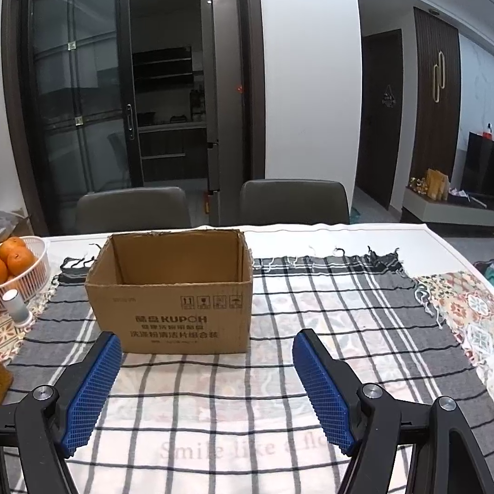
Would the NumPy slice img[:, :img.shape[1] // 2] include the part of the box @ [169, 292]? Yes
Compared with panning left, does panning the camera right carry more or less chance of the box @ [169, 292] blocking the middle of the view? Less
